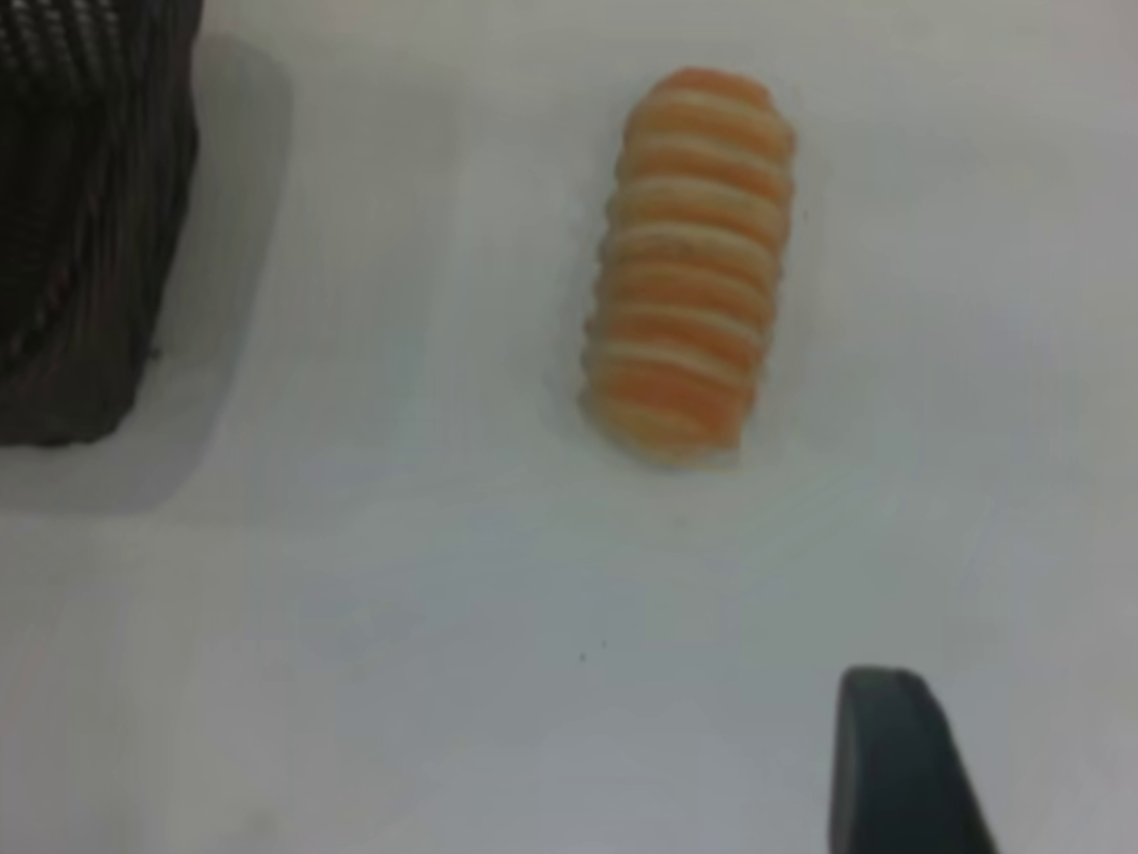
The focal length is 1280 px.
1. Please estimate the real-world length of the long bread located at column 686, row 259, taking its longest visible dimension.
roughly 14.3 cm
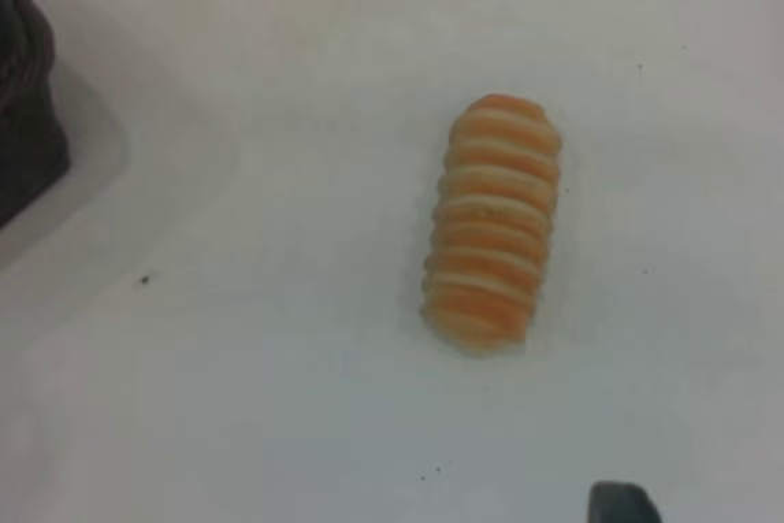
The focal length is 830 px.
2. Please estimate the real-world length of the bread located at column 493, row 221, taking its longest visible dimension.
roughly 14.2 cm
